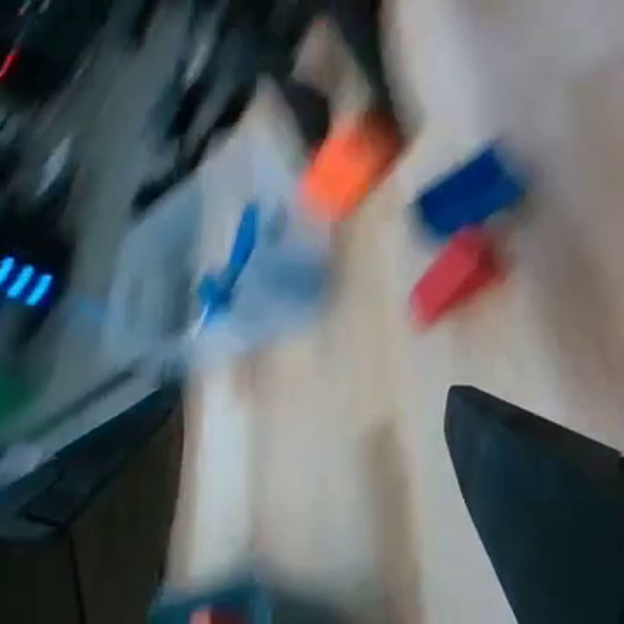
In this picture, the orange block at pixel x=363, y=146 is left of the gripper or right?
Right.
I need to know whether the blue block at pixel x=482, y=189 is less than 100mm from the hand's fingertips. Write 1 for yes and 0 for no.
0
Fingertips: closer than 400mm to the red block at pixel x=461, y=271? Write 1 for yes and 0 for no.
1
The orange block at pixel x=363, y=146: how far in front of the fingers, along the direction the hand points?
About 114mm.
In the gripper frame, how far must I translate up or down so I'm aligned with the orange block at pixel x=363, y=146?
Up: 44mm.
